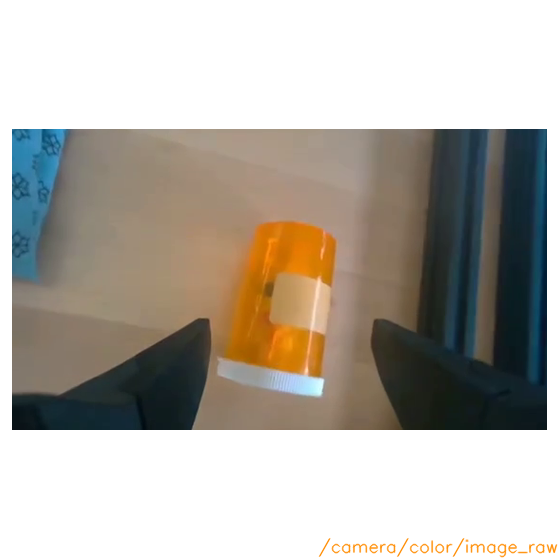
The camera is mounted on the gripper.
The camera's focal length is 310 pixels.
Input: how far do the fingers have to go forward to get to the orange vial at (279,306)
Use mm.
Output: Roughly 25 millimeters
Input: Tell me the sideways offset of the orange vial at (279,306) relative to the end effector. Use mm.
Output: 3 millimeters to the left
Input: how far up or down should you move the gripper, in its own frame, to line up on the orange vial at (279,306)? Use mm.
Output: 2 millimeters up
